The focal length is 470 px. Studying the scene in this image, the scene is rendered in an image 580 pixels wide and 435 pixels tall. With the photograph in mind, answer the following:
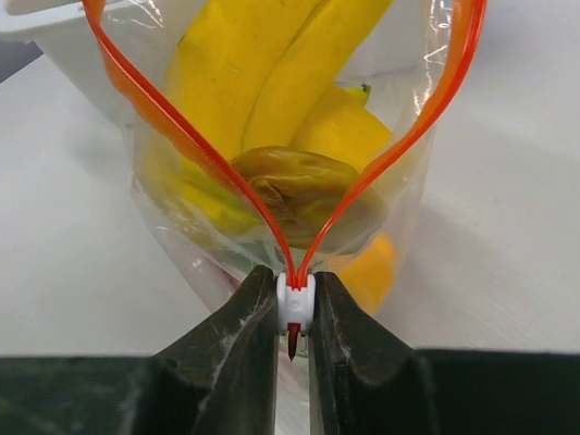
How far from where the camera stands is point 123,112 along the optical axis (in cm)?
46.3

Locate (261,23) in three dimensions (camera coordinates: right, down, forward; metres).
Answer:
(-0.010, -0.067, 0.162)

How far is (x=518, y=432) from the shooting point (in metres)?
0.03

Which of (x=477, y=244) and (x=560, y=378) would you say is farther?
(x=477, y=244)

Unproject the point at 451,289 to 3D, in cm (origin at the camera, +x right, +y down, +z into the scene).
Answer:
(11.3, 5.1, 32.5)

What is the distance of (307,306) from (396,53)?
0.36m

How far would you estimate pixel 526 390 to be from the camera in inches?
1.27

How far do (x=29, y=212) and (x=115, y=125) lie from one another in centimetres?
12.1

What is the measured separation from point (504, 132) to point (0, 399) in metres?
0.42

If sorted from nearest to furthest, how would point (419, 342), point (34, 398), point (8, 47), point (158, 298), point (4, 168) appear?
point (34, 398), point (419, 342), point (158, 298), point (4, 168), point (8, 47)

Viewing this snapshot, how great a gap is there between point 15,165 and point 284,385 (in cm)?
37.8

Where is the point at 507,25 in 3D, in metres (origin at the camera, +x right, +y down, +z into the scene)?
(0.217, -0.191, 0.461)

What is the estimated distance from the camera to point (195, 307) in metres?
0.36

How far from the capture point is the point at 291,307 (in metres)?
0.12

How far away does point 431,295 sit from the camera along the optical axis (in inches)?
12.84

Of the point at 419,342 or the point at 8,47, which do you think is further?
the point at 8,47

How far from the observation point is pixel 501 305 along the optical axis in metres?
0.31

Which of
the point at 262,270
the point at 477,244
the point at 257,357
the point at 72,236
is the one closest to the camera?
the point at 257,357

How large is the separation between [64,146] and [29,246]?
12.2 centimetres

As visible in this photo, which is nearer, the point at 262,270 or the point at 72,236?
the point at 262,270

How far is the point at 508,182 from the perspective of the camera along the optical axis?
1.192 feet

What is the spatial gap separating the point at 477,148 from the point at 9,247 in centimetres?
42.6

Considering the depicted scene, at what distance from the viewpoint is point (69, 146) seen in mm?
497
